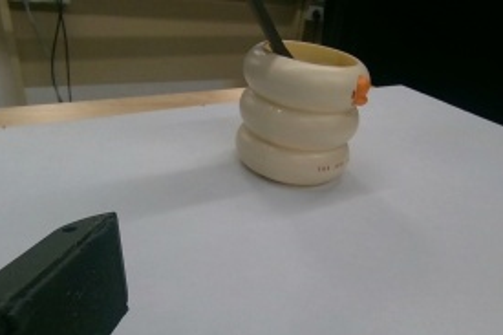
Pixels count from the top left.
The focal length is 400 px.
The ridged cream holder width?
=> Roughly 3.8 in
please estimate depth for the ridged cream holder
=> Roughly 11.4 in
